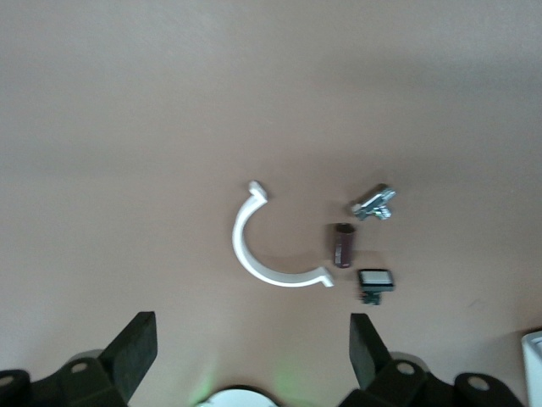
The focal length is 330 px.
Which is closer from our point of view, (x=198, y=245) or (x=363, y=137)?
(x=363, y=137)

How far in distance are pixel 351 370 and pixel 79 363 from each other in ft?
2.01

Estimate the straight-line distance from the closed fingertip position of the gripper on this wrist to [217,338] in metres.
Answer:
0.48

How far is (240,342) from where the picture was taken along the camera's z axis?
59.9 centimetres

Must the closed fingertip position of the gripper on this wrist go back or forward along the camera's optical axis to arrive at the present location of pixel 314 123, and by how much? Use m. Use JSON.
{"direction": "forward", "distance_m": 0.253}

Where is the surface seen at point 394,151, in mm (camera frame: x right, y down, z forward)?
(158, -73, 429)

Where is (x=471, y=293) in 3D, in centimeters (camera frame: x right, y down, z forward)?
(32.1, 14.0, 52.8)

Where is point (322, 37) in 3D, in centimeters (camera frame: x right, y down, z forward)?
(5.6, -19.4, 37.4)

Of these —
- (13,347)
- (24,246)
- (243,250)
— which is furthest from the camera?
(13,347)

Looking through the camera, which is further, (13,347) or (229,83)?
(13,347)

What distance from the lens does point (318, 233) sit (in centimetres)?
48.9

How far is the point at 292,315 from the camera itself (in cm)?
56.4

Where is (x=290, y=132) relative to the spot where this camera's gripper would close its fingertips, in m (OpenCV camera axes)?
(0.031, -0.158, 0.260)

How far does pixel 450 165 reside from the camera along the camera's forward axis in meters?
0.43

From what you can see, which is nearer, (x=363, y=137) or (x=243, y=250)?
(x=363, y=137)

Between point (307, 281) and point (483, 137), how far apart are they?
310 mm

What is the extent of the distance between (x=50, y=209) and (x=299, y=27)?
439 millimetres

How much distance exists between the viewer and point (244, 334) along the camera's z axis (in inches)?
23.21

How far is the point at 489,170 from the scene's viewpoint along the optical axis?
0.43 meters

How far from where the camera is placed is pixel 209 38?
14.94 inches

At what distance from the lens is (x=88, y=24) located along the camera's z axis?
378 millimetres

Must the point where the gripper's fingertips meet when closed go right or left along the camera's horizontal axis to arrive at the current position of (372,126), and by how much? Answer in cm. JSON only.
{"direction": "right", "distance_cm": 13.6}

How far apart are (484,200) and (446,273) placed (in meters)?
0.13

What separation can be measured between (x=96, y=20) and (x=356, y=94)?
31.7cm

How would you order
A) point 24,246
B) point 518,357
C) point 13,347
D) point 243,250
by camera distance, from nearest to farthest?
point 243,250, point 24,246, point 518,357, point 13,347

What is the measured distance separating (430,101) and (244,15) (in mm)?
243

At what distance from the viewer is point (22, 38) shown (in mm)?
388
